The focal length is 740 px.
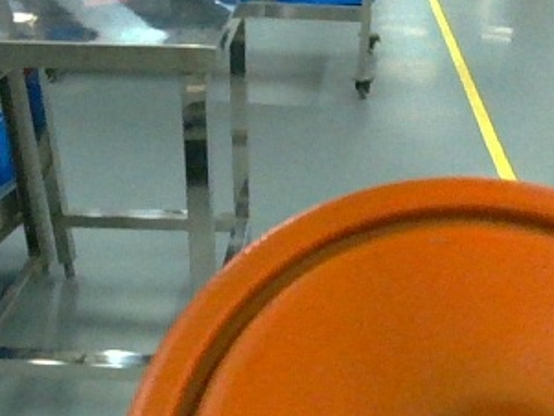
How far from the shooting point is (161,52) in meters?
1.068

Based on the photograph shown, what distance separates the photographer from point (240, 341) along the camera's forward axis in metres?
0.085

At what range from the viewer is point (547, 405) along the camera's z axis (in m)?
0.082

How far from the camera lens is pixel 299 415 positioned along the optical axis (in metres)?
0.083

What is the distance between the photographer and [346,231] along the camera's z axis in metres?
0.087

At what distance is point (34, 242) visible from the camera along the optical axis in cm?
190.4

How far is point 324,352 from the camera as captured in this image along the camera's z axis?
0.278ft

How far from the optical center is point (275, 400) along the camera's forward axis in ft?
0.272
